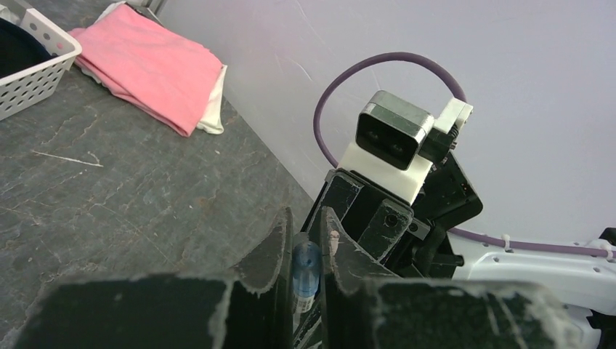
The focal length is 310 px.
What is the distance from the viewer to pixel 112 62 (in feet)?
1.525

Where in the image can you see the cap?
(306,265)

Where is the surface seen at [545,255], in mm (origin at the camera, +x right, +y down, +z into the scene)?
(236, 81, 314)

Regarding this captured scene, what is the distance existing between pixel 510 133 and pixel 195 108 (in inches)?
22.52

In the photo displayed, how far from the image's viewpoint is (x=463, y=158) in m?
0.611

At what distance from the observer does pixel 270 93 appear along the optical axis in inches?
27.61

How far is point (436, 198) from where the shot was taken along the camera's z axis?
0.273m

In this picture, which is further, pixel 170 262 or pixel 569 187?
pixel 569 187

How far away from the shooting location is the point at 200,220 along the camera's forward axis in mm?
451

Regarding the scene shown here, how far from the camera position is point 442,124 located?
0.639ft

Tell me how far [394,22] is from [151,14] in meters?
0.529

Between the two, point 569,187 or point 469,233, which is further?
point 569,187

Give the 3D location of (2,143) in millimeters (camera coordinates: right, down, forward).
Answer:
(-327, -34, 328)

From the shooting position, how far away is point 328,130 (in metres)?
0.684

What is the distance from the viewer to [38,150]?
0.349 metres

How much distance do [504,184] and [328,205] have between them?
1.743 feet

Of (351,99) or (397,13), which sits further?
(351,99)

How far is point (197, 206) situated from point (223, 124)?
223 mm
